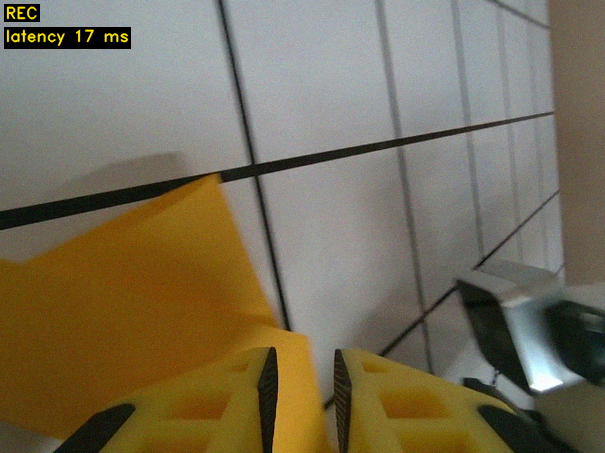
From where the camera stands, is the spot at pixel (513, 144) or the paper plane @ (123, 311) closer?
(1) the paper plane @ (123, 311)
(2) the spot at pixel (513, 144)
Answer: 1
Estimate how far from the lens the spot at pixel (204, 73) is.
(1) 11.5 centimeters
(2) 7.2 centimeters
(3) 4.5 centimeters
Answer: 1
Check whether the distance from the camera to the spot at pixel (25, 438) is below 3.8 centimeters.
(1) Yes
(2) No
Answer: 2
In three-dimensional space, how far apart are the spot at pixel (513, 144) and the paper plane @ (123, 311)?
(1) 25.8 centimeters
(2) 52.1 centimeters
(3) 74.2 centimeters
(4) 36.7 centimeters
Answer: 4
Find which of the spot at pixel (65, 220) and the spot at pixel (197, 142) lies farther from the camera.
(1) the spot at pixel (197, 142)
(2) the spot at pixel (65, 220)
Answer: 1
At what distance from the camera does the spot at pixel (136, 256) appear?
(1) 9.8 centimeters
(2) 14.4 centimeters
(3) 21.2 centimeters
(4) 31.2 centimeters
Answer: 1
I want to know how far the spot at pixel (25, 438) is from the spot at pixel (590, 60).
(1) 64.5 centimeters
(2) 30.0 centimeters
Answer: 1
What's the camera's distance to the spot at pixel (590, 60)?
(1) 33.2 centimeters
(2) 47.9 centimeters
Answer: 2
